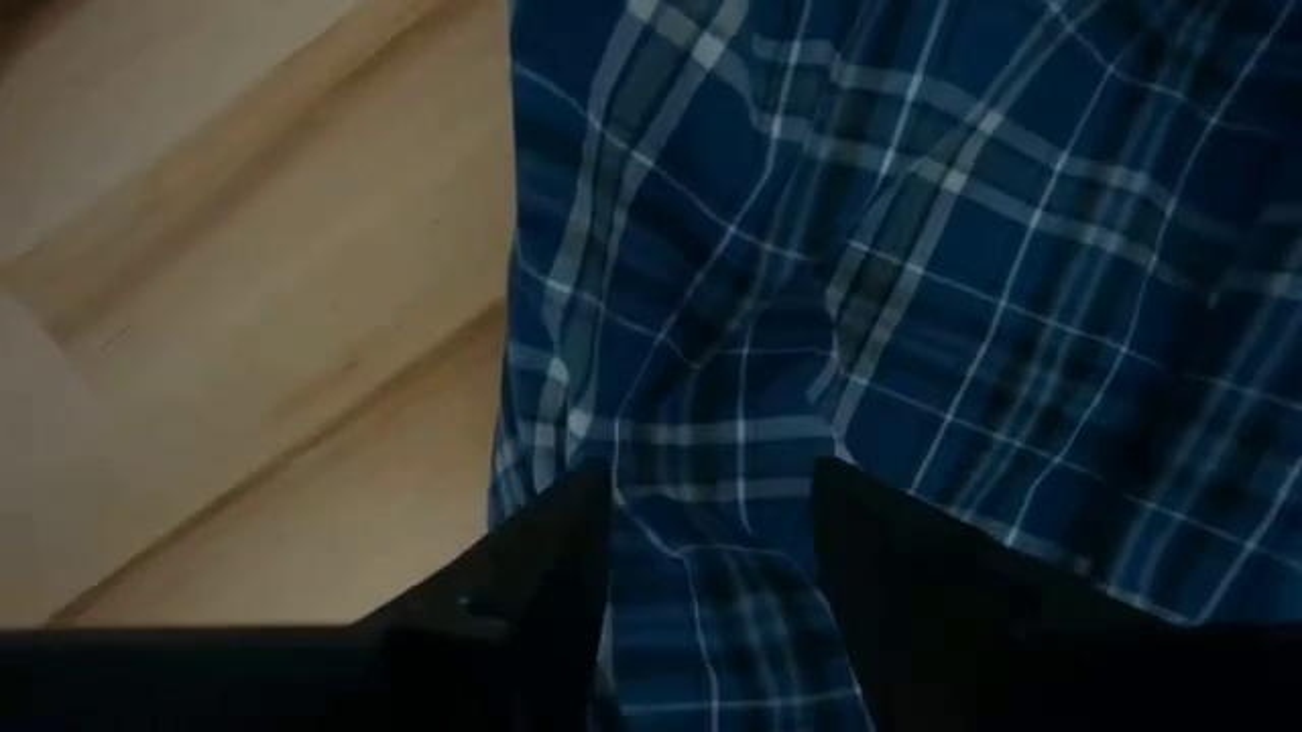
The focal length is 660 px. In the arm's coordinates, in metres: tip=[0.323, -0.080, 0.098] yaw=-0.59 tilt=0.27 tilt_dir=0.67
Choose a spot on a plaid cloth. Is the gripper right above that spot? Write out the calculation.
Plaid cloth: pixel (910, 240)
Going straight down, the gripper lands at: (662, 401)
Gap right in the picture ≈ 0.075 m
Gap up in the picture ≈ 0.051 m
Picture right, in the arm's axes = (cos(yaw), sin(yaw)) = (cos(-0.59), sin(-0.59)) = (0.831, -0.556)
Picture up, in the arm's axes = (-sin(yaw), cos(yaw)) = (0.556, 0.831)
Move = gap right · picture right + gap up · picture up = 0.075 · (0.831, -0.556) + 0.051 · (0.556, 0.831) = (0.091, 0.001) m
New position = tip + move = (0.323, -0.080) + (0.091, 0.001) = (0.414, -0.079) m
Length of the move = √(0.091² + 0.001²) = 0.091 m
Lined up (within 0.02 m)? 0.091 ≥ 0.02, so no
